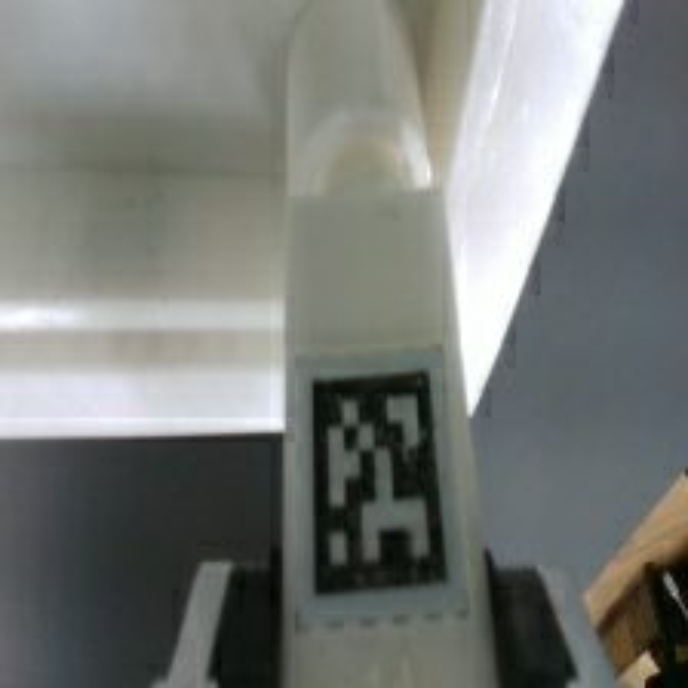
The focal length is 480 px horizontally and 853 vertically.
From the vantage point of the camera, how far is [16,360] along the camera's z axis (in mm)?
128

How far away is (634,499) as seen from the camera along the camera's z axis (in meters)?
0.27

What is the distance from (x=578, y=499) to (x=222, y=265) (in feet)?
0.70

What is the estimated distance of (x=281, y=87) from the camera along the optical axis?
126 millimetres

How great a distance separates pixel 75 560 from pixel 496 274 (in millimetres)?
227

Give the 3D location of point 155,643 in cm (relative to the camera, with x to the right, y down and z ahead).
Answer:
(-12.5, 11.0, 31.4)

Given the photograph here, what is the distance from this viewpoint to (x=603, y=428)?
0.751ft

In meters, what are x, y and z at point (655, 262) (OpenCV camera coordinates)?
(0.111, -0.015, 0.176)

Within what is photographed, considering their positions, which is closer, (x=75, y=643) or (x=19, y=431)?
(x=19, y=431)

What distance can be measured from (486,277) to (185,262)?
8.1 cm

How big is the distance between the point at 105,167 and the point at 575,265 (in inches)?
6.02

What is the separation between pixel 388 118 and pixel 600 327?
0.423 ft

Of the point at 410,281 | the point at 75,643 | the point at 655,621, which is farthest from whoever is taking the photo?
the point at 655,621

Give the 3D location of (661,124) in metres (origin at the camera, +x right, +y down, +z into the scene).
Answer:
(0.094, -0.036, 0.145)

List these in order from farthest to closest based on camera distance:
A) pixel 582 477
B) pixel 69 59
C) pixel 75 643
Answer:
pixel 75 643, pixel 582 477, pixel 69 59

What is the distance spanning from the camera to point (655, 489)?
26.8 centimetres

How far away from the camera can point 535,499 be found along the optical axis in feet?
0.85

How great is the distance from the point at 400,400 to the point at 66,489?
0.20m

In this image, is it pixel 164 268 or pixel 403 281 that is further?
pixel 164 268

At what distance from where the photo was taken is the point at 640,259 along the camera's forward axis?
17.4cm

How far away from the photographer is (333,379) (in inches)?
2.86

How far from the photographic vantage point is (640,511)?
28.1 cm

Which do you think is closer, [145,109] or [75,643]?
[145,109]
